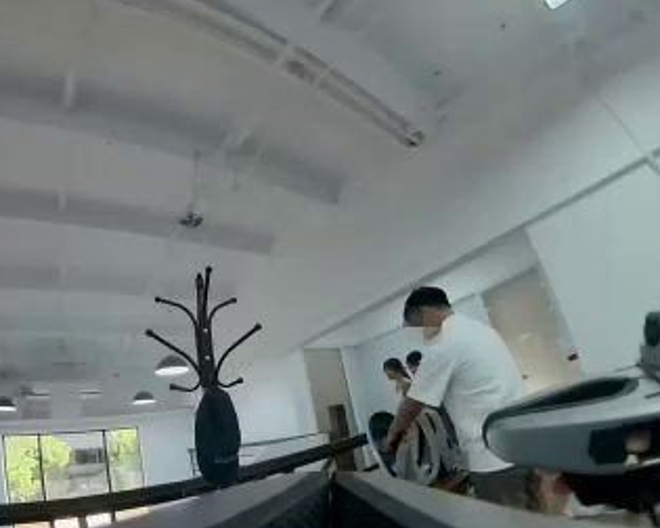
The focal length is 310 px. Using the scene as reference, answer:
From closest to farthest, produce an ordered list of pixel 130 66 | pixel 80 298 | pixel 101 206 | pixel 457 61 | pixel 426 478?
pixel 426 478, pixel 130 66, pixel 457 61, pixel 101 206, pixel 80 298

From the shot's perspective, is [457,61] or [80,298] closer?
[457,61]

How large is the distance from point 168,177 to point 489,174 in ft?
10.070

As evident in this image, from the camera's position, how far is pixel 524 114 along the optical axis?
7.964 feet

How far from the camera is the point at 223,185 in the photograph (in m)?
3.363

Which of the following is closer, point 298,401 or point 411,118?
point 411,118

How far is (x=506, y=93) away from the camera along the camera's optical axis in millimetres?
2572

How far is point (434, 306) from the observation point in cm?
178.2

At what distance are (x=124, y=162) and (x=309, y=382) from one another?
3781 mm

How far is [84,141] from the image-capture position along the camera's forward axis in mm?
2350

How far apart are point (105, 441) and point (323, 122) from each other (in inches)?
276.68

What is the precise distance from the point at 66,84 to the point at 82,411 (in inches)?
233.76

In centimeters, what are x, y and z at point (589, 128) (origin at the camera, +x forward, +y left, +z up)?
(201.3, -198.5, 110.9)

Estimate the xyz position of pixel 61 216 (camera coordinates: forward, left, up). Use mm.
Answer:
(2912, 2960, 622)

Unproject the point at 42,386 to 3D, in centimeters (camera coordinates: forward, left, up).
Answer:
(452.4, 559.1, -218.0)

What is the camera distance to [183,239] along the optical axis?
3.885 meters

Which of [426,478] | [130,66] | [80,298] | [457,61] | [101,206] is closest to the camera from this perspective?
[426,478]

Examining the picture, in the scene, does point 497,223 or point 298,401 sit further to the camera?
point 298,401

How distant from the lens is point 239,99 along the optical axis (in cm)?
254.2

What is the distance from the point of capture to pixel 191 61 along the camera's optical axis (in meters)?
2.128

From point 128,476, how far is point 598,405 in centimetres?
767.7

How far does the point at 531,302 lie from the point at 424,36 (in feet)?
11.660

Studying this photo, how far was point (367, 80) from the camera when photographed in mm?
2431
